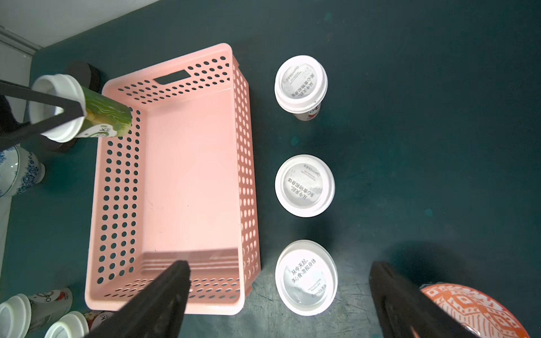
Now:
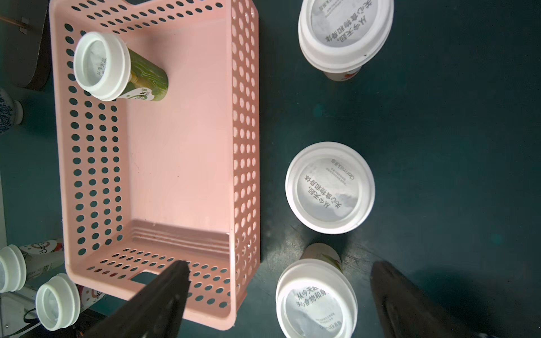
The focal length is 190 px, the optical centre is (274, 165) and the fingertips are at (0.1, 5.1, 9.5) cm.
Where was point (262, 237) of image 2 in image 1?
[261, 244]
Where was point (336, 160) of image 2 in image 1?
[306, 165]
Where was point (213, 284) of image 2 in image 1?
[222, 288]
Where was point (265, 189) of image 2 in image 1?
[261, 204]
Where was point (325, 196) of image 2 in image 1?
[303, 191]
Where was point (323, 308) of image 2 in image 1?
[312, 277]
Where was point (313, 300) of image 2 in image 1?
[304, 273]
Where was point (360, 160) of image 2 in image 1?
[322, 163]
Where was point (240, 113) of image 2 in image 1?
[240, 145]
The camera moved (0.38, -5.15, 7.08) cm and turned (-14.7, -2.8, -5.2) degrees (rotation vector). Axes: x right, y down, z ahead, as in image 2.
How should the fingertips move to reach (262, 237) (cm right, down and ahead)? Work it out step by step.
Match in image 1: (261, 244)
Lens distortion: small
With the camera's turn undone = (261, 244) rotated by (14.7, 2.8, 5.2) degrees = (266, 190)
Shift in y = 190 − 237 = -47 px
Pixels from centre = 190 − 165 = 25 px
Depth = (focal length × move down − pixels from centre × move ahead) ÷ shift = (190 × (-5.15) − 25 × 7.08) ÷ (-47) = (-978.5 − 177) ÷ (-47) = -1155.5 ÷ (-47) = 24.6 cm
Right of the camera ≈ -1.6 cm
Down from the camera ≈ 8.7 cm
Offset = (right, down, depth) − fingertips = (-1.6, 8.7, 24.6) − (0.1, 5.1, 9.5) = (-1.7, 3.6, 15.1) cm
If I closed now, would that point be between the fingertips? no
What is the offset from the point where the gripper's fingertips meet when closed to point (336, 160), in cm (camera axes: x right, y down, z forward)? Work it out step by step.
Match in image 1: (306, 165)
Lens distortion: small
With the camera's turn undone = (306, 165) rotated by (14.7, 2.8, 5.2) degrees = (319, 118)
Shift in y = 118 − 160 = -42 px
Pixels from centre = 118 − 165 = -47 px
Depth = (focal length × move down − pixels from centre × move ahead) ÷ shift = (190 × (-5.15) − (-47) × 7.08) ÷ (-42) = (-978.5 − (-332.76)) ÷ (-42) = -645.74 ÷ (-42) = 15.4 cm
Right of the camera = (x − centre x) × depth ÷ focal length = (336 − 274) × 15.4 ÷ 190 = 5.0 cm
Down from the camera = (y − centre y) × depth ÷ focal length = (160 − 165) × 15.4 ÷ 190 = -0.4 cm
Offset = (right, down, depth) − fingertips = (5.0, -0.4, 15.4) − (0.1, 5.1, 9.5) = (4.9, -5.5, 5.9) cm
If I closed now, would that point be between the fingertips? no
